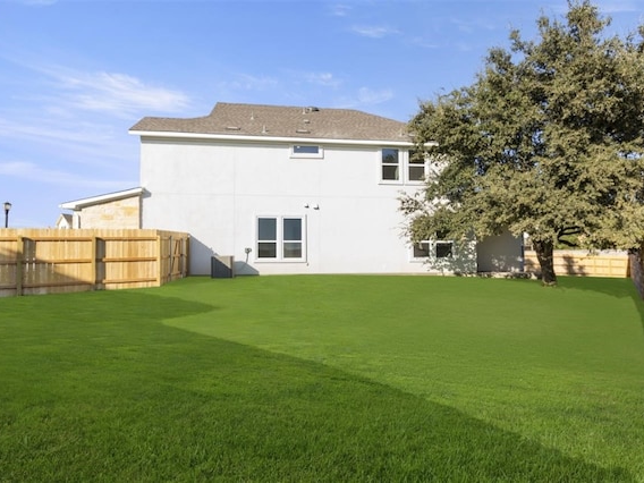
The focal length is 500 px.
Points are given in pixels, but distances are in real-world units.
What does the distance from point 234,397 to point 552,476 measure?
264cm

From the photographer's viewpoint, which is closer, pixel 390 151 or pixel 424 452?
pixel 424 452

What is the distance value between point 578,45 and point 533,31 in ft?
5.93

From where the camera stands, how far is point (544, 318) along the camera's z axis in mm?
11404

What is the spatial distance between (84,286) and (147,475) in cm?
1459

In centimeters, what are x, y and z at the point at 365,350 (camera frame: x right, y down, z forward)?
(62, 155, 707)

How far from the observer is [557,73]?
59.1 feet

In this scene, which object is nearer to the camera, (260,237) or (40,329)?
(40,329)

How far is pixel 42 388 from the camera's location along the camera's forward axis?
464 cm

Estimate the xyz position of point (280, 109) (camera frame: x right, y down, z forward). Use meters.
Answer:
(-2.15, -6.85, 25.75)

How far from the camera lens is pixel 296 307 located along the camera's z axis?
12.2 metres

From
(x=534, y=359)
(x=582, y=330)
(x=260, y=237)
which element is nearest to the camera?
(x=534, y=359)

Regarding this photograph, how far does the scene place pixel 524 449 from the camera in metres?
3.46

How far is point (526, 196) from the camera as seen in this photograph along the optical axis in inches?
661

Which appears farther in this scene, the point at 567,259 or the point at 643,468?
the point at 567,259

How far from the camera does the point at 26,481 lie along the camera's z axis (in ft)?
9.36

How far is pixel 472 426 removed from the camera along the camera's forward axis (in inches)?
152

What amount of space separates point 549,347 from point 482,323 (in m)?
2.45

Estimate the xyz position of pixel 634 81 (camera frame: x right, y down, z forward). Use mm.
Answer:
(10458, -5375, 16826)

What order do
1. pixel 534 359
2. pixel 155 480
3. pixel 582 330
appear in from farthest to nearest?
pixel 582 330 > pixel 534 359 > pixel 155 480

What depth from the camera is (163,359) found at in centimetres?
604

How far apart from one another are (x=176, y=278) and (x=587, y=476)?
58.1 feet

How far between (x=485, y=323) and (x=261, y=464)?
8147mm
